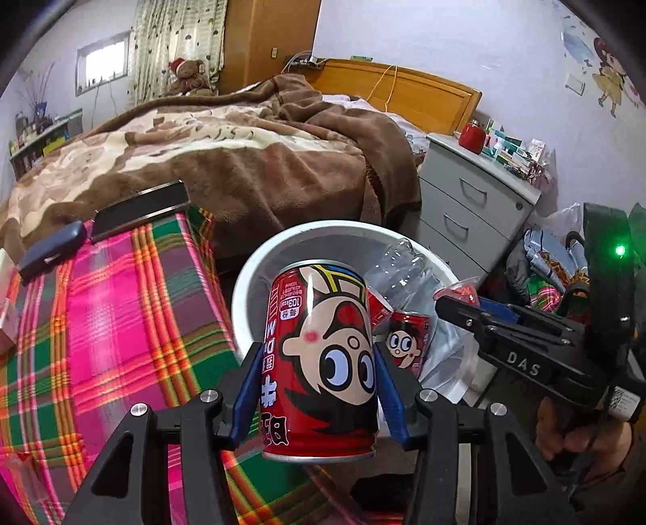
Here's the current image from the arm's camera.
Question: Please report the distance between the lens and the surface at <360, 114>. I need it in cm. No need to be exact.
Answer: 69 cm.

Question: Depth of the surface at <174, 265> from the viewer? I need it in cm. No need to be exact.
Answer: 22 cm.

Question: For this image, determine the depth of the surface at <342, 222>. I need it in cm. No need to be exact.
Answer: 30 cm.

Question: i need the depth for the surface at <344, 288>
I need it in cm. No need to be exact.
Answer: 11 cm.

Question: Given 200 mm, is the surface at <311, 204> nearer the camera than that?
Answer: No.

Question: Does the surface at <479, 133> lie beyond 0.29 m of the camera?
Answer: Yes.

